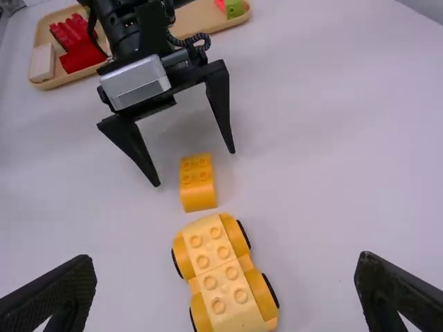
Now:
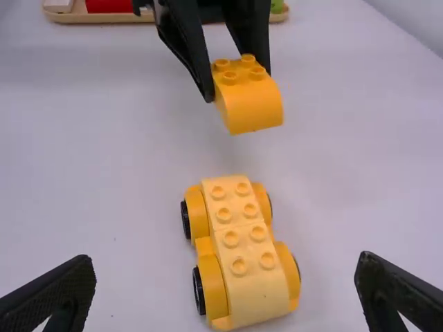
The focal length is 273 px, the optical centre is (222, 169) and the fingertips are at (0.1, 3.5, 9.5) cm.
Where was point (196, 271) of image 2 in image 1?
[190, 311]
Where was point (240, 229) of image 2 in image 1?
[217, 270]
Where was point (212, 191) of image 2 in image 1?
[190, 242]
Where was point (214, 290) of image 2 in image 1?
[203, 326]
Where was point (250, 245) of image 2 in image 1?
[225, 284]
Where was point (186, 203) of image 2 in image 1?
[174, 252]
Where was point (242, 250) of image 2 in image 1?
[220, 290]
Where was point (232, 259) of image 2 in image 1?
[212, 300]
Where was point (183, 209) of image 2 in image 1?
[173, 256]
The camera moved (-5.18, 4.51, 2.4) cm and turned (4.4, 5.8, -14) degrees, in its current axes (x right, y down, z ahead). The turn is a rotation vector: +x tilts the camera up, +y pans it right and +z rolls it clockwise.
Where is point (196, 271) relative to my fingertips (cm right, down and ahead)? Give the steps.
In image 1: (190, 311)
Lens distortion: small
Without the rotation = (190, 311) rotated by (-4.4, -5.8, 14) degrees = (121, 326)
Parallax in x = 121 - 196 = -75 px
Pixels from centre = 121 - 222 = -101 px
Depth = (focal length × move right - pixels from centre × move ahead) / parallax = (273 × (-5.18) - (-101) × 2.4) / (-75) = (-1414.14 - (-242.4)) / (-75) = -1171.74 / (-75) = 15.6 cm
Right of the camera = (x - centre x) × depth / focal length = (196 - 222) × 15.6 / 273 = -1.5 cm
Down from the camera = (y - centre y) × depth / focal length = (271 - 169) × 15.6 / 273 = 5.8 cm
From the fingertips = (right, down, depth) - fingertips = (-1.5, 5.8, 15.6) - (0.1, 3.5, 9.5) = (-1.6, 2.3, 6.1) cm
If I closed now, would that point be between the fingertips? no
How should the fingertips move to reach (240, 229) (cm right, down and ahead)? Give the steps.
In image 1: (217, 270)
Lens distortion: small
Without the rotation = (217, 270) rotated by (-4.4, -5.8, 14) degrees = (161, 288)
Parallax in x = 161 - 240 = -79 px
Pixels from centre = 161 - 222 = -61 px
Depth = (focal length × move right - pixels from centre × move ahead) / parallax = (273 × (-5.18) - (-61) × 2.4) / (-79) = (-1414.14 - (-146.4)) / (-79) = -1267.74 / (-79) = 16.0 cm
Right of the camera = (x - centre x) × depth / focal length = (240 - 222) × 16.0 / 273 = 1.1 cm
Down from the camera = (y - centre y) × depth / focal length = (229 - 169) × 16.0 / 273 = 3.5 cm
From the fingertips = (right, down, depth) - fingertips = (1.1, 3.5, 16.0) - (0.1, 3.5, 9.5) = (1.0, 0.0, 6.5) cm
If I closed now, would that point be between the fingertips? no
